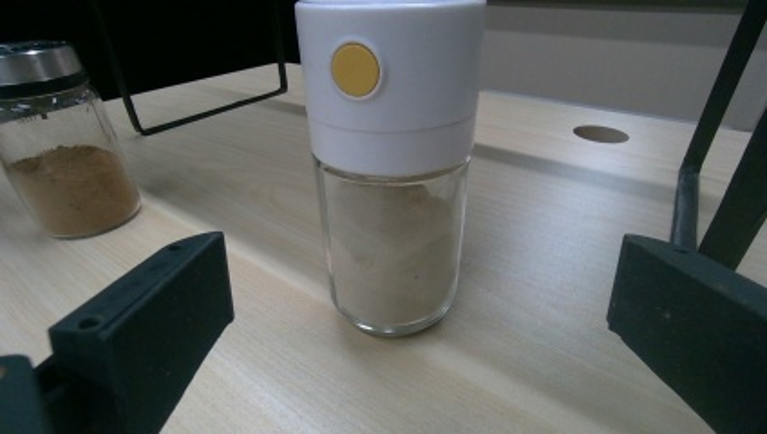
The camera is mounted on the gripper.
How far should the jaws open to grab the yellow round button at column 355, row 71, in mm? 15 millimetres.
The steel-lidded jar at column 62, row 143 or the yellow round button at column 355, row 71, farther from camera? The steel-lidded jar.
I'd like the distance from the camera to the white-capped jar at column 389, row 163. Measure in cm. 13.6 centimetres.
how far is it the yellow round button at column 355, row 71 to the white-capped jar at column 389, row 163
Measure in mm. 32 millimetres.
